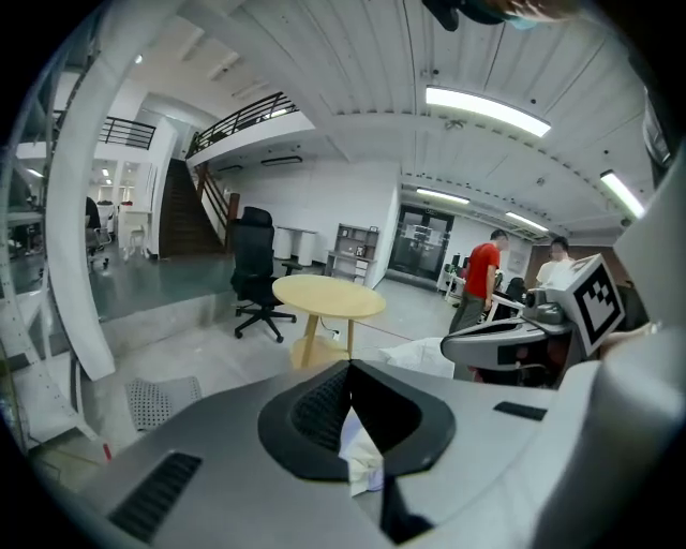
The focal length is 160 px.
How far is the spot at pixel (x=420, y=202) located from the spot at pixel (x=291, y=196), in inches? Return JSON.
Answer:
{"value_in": 146.7}
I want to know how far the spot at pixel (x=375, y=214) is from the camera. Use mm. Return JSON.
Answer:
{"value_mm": 3137}
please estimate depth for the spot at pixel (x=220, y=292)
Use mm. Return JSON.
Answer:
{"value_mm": 1400}
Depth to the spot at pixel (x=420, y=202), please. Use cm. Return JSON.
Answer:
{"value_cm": 442.2}
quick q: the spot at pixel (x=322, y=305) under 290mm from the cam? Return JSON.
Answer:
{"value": false}
